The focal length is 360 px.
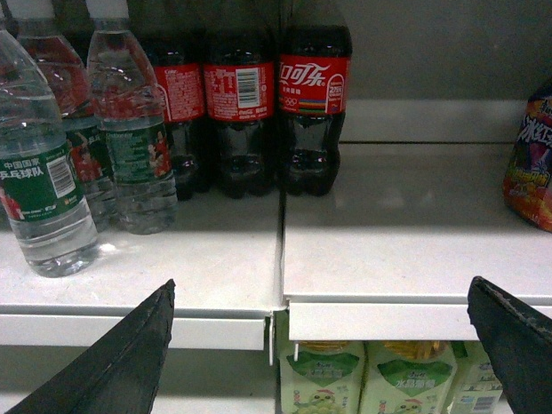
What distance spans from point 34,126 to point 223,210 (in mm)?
196

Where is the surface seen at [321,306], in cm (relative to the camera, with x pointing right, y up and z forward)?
(3.6, -7.9, 28.4)

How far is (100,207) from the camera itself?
0.384 m

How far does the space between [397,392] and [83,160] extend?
0.424 meters

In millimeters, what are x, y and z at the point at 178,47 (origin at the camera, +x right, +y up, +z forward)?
(-99, 162, 367)

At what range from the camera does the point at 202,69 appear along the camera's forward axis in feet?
1.286

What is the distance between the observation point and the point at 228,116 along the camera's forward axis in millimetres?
390

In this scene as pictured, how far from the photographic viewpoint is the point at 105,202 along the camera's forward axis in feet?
1.259

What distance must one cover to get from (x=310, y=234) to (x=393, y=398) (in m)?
0.228

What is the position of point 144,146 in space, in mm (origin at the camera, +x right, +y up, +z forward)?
(-125, 58, 344)

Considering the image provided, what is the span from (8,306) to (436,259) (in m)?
0.367

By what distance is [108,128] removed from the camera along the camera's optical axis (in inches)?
12.82

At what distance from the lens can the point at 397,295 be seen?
0.281 metres

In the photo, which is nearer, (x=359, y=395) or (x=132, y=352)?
(x=132, y=352)

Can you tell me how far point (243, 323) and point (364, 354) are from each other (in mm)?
184

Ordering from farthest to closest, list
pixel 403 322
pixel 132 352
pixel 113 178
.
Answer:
pixel 113 178 → pixel 403 322 → pixel 132 352

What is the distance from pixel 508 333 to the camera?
0.081 metres

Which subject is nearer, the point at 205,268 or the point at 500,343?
the point at 500,343

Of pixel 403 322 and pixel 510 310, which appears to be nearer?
pixel 510 310

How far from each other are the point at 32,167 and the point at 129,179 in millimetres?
86

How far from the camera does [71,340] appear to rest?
11.82 inches

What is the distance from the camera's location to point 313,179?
16.55 inches

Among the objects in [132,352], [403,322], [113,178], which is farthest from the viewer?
[113,178]
